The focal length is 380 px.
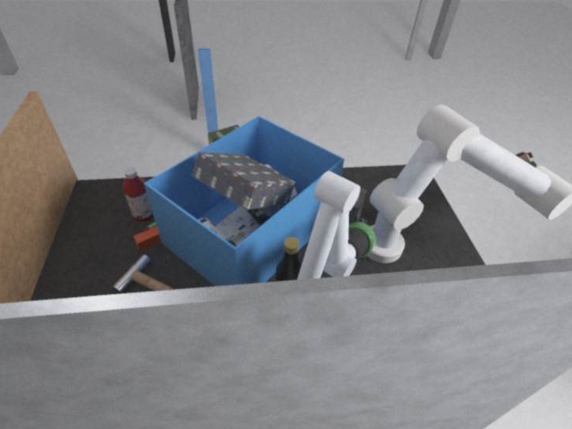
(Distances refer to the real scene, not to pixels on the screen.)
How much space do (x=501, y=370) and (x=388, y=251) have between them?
370 mm

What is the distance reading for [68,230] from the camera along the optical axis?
107.2cm

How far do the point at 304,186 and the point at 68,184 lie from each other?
717 mm

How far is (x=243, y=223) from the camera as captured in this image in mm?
1091

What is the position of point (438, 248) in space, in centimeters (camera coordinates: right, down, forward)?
(43.3, 9.5, 108.6)

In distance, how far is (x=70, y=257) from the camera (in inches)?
39.74

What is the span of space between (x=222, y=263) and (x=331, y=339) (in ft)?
1.197

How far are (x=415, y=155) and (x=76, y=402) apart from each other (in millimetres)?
819

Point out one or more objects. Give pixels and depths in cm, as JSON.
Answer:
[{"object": "box", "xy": [242, 180], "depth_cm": 84.3}, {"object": "block", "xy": [148, 238], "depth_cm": 102.1}, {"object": "bottle", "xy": [137, 196], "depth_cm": 103.6}]

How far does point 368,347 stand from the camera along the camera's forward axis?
0.603m

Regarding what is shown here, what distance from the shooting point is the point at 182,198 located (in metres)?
1.022

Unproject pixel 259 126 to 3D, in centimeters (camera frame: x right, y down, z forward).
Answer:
(-8.0, -26.2, 113.5)

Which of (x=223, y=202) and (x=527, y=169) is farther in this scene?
(x=223, y=202)

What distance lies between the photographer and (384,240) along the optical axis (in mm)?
1009

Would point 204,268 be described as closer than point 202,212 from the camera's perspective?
Yes

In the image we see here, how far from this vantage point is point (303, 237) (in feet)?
3.413

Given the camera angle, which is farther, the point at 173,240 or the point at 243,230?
the point at 243,230

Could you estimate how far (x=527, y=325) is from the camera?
618mm
